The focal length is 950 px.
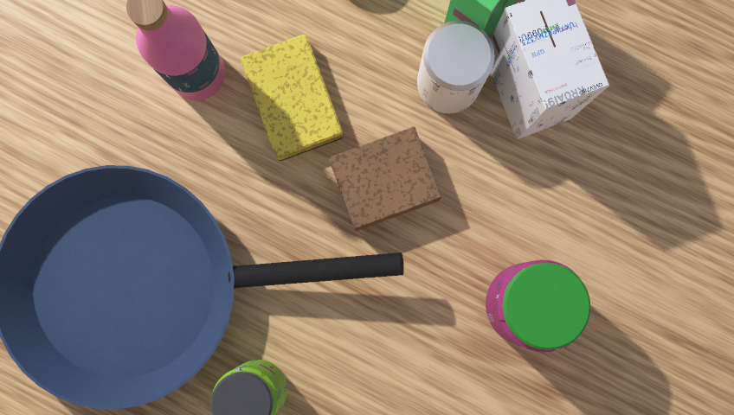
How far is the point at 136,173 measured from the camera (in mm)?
947

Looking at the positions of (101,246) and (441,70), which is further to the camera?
(101,246)

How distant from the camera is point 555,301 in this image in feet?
2.804

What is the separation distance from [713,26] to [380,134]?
1.212 ft

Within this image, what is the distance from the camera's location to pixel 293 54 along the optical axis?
968mm

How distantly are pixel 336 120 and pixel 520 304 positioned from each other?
26.7 cm

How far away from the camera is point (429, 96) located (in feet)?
3.098

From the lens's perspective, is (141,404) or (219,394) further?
(141,404)

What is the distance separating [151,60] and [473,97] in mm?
310

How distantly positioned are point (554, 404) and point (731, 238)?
251 millimetres

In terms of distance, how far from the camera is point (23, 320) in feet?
3.134

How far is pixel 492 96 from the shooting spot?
0.993 meters

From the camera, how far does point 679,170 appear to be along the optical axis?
0.985 meters

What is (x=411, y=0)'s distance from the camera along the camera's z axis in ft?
3.289

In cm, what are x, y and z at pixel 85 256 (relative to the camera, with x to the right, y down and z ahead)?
(-29.0, 5.0, 97.6)

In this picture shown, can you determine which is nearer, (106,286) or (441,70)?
(441,70)

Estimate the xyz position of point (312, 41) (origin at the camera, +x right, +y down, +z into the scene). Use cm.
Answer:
(-5.7, -17.6, 99.9)
